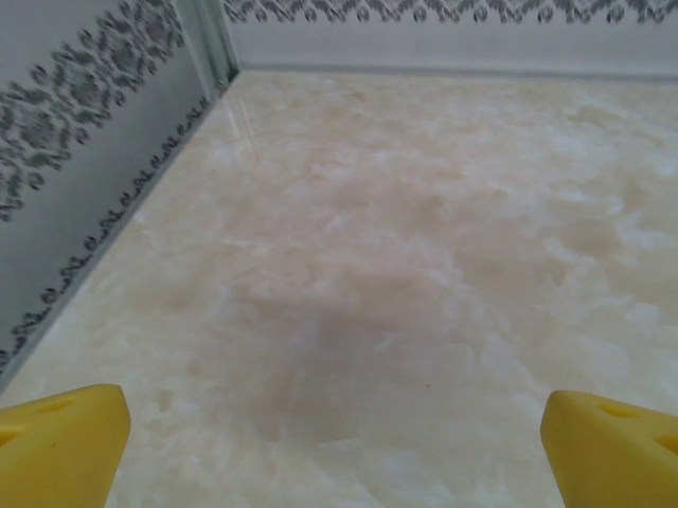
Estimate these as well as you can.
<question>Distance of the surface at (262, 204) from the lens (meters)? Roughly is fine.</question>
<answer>0.34</answer>
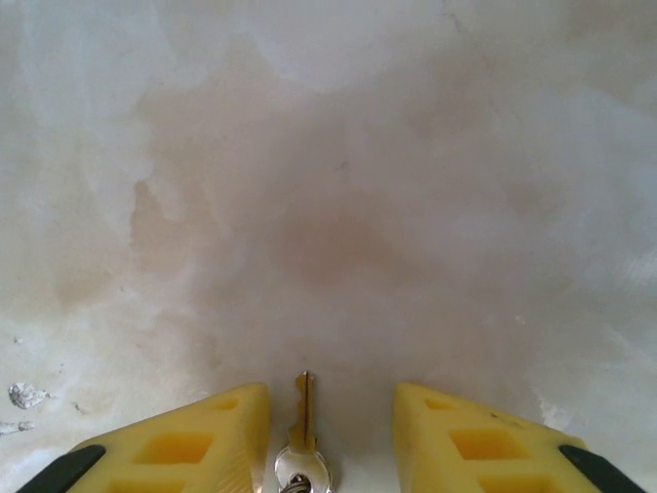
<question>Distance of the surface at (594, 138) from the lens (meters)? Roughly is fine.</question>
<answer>0.08</answer>
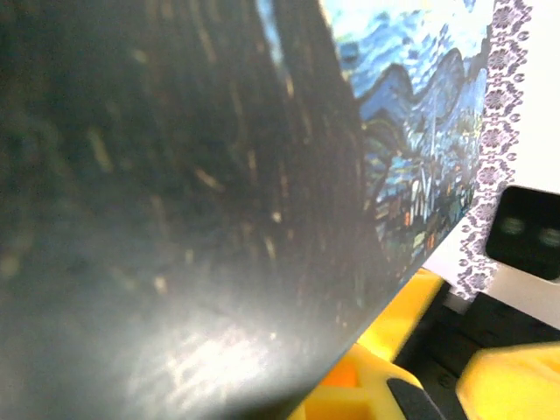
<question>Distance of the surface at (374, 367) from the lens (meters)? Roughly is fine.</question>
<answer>0.07</answer>
